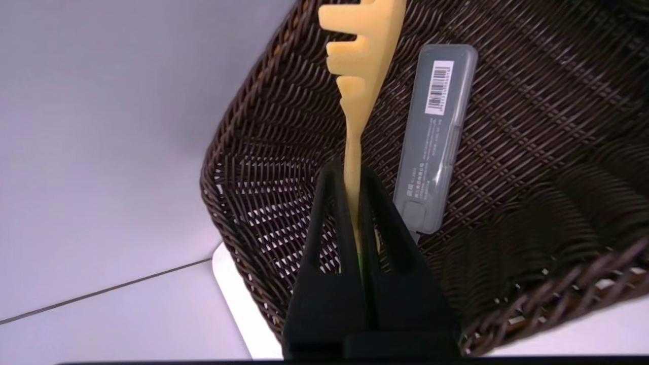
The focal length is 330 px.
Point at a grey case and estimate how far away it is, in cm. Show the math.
Pixel: (436, 136)
Edge pixels: (404, 135), (459, 145)
Size in the image = √((459 - 404)² + (145 - 135)²) = 56 px
Actual size ≈ 3.6 cm
Depth = focal length · actual size / size in the image = 330 · 3.6 / 56 = 21.2 cm
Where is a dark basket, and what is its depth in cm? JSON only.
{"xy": [253, 126], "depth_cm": 23.8}
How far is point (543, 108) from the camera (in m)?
0.195
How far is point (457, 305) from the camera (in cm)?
16.8
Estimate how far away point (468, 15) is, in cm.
21.5
